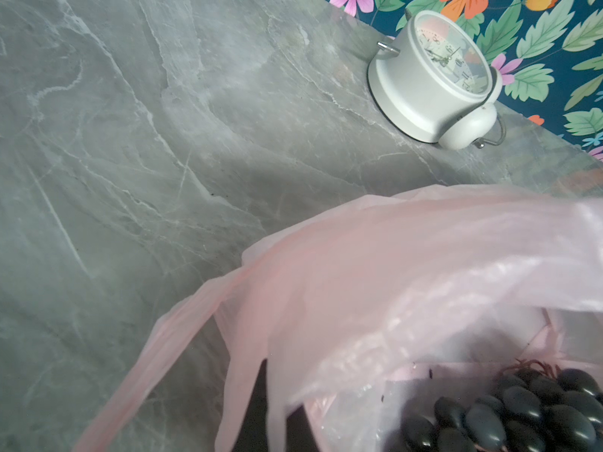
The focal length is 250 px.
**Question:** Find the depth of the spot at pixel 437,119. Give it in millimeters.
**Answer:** 264

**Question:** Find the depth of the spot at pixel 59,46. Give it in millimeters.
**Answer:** 152

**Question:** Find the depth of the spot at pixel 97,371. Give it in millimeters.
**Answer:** 111

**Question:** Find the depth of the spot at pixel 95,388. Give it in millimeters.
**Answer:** 109

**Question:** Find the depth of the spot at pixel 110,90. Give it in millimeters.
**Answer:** 157

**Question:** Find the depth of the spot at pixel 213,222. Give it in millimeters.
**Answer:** 158

